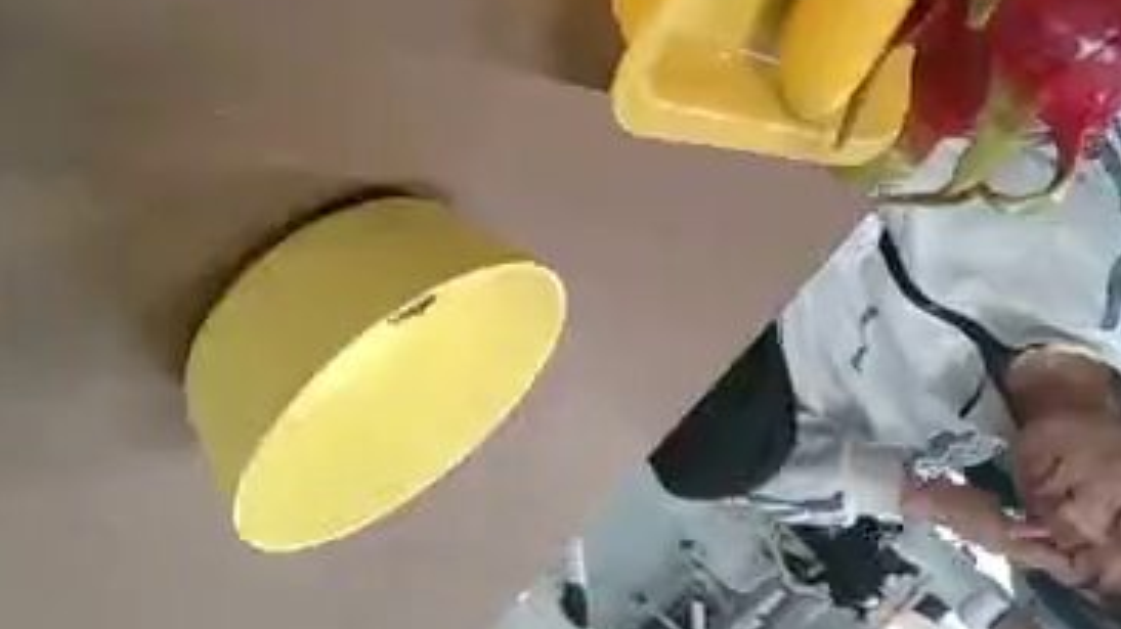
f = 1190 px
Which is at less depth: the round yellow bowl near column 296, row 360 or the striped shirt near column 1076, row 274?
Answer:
round yellow bowl
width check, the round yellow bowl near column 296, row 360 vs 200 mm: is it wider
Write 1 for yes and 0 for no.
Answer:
0
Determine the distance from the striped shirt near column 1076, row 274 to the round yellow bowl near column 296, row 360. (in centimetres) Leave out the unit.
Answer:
88.9
